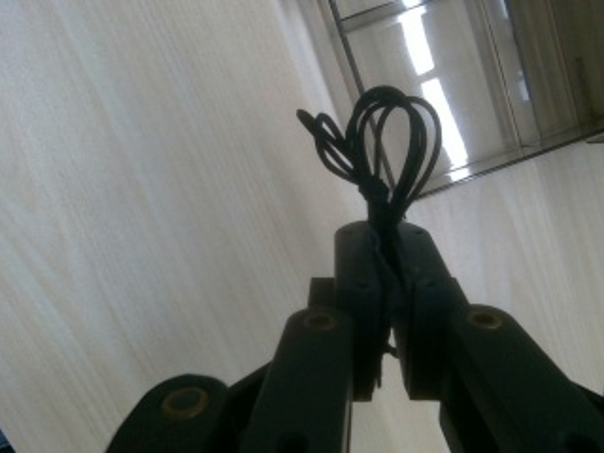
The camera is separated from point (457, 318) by 72 mm.
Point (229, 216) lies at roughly 186 mm from the camera.
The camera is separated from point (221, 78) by 174 mm.
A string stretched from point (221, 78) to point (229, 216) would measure 58 mm.
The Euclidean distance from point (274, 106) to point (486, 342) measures 139 mm.
